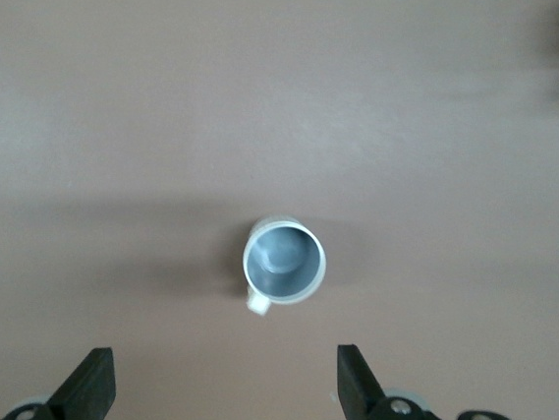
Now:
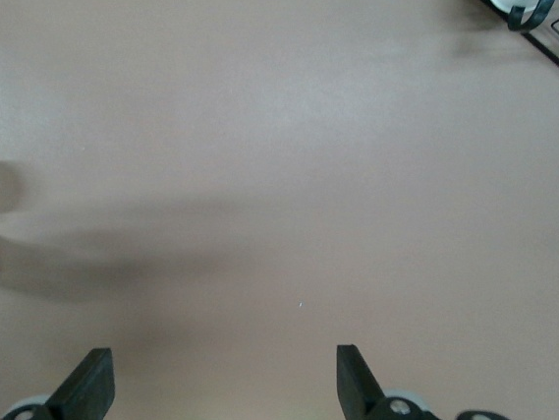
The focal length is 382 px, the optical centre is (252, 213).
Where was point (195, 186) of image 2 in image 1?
[208, 240]
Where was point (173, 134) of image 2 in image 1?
[185, 173]
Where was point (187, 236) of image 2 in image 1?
[193, 303]
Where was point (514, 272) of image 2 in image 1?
out of view
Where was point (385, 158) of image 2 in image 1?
[453, 221]
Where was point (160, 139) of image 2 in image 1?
[168, 178]
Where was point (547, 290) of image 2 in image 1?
out of view
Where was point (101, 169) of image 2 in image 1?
[90, 211]
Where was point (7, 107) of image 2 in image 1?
out of view
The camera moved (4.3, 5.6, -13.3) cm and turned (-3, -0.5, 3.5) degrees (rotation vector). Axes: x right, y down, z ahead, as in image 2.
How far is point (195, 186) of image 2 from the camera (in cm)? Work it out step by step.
Same point in image 1: (208, 240)
Lens distortion: small
Corrected for the turn = (208, 240) rotated by (3, 0.5, -3.5) degrees = (213, 222)
Parallax in y = 222 - 186 = 36 px
Pixels from centre = 222 - 213 = 9 px
Depth = (focal length * move down - pixels from centre * move ahead) / parallax = (382 * 5.6 - 9 * (-13.3)) / 36 = (2139.2 - (-119.7)) / 36 = 2258.9 / 36 = 62.7 cm
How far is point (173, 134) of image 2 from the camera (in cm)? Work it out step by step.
Same point in image 1: (185, 173)
Lens distortion: small
Corrected for the turn = (185, 173) rotated by (3, 0.5, -3.5) degrees = (185, 157)
Parallax in y = 157 - 134 = 23 px
Pixels from centre = 157 - 213 = -56 px
Depth = (focal length * move down - pixels from centre * move ahead) / parallax = (382 * 5.6 - (-56) * (-13.3)) / 23 = (2139.2 - 744.8) / 23 = 1394.4 / 23 = 60.6 cm
